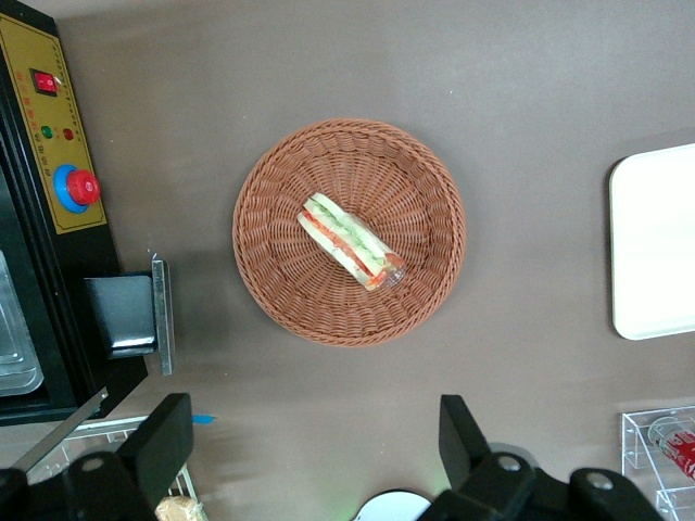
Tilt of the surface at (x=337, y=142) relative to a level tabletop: 59°
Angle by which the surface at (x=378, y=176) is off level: 4°
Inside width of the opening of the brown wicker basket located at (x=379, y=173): 273 mm
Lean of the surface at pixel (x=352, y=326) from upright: 35°
